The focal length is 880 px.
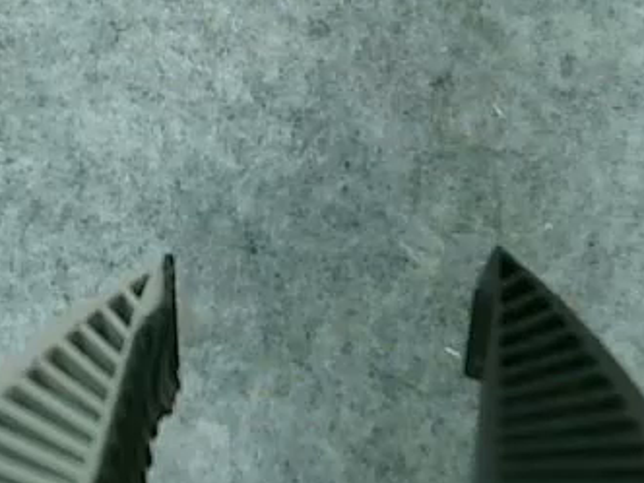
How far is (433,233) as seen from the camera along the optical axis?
168 millimetres

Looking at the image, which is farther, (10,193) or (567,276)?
(567,276)

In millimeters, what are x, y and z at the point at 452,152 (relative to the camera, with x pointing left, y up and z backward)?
(-25, 17, -170)

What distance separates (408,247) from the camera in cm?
16.7

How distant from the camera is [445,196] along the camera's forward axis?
0.169 meters

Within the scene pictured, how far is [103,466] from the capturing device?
0.089m

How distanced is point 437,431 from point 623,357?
41 mm

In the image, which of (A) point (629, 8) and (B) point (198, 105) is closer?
(B) point (198, 105)

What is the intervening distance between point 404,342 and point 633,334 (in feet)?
0.154

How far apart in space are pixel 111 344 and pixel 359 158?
0.070 m

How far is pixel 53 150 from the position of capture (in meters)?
0.150

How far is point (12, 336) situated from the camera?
0.148 m

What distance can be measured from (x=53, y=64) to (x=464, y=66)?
0.077 meters

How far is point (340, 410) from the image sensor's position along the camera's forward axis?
0.163m

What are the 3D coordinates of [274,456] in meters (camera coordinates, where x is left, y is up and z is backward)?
(0.009, -0.038, -0.160)

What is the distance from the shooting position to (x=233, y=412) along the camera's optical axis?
15.8cm

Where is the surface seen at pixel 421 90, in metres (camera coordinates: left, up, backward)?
(-0.019, 0.029, -0.168)

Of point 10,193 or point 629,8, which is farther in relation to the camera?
point 629,8

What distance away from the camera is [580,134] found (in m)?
0.177

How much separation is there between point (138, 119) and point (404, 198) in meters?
0.052

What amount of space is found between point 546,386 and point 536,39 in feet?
0.289
